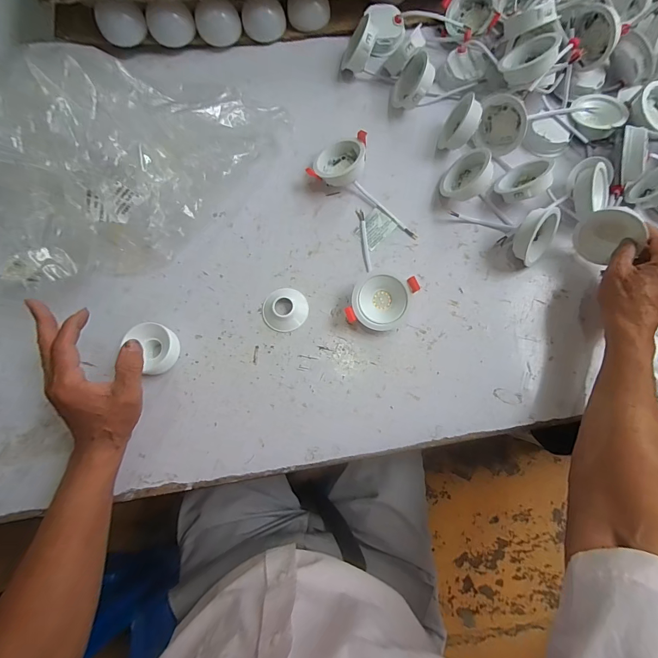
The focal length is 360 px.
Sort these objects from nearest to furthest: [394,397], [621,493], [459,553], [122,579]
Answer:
[621,493] → [394,397] → [122,579] → [459,553]

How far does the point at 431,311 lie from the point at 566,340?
0.173m

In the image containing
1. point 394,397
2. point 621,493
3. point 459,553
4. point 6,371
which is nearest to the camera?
point 621,493

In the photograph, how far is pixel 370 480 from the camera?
0.526m

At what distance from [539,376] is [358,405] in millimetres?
223

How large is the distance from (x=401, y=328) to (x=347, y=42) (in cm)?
46.3

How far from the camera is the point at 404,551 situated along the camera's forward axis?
1.587 feet

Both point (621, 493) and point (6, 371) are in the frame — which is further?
point (6, 371)

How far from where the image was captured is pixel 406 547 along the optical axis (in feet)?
1.593

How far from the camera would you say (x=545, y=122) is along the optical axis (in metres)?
0.479

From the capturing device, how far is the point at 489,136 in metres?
0.494

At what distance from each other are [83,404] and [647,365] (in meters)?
0.537

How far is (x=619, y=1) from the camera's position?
47.7cm

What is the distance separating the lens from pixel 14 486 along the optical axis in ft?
1.447

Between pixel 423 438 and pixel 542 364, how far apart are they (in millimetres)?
176

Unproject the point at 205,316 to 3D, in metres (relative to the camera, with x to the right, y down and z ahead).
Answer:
(-0.155, -0.015, 0.472)

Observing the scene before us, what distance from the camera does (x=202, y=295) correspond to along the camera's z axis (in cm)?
48.0

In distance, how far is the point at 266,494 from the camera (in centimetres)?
54.8

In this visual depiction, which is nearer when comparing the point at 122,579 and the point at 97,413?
the point at 97,413

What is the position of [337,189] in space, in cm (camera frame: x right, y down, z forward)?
(1.5, -19.4, 49.8)

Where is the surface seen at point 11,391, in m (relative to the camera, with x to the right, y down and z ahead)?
(-0.384, 0.076, 0.468)

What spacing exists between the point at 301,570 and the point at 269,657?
0.319 feet

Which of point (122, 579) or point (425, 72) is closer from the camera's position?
point (425, 72)
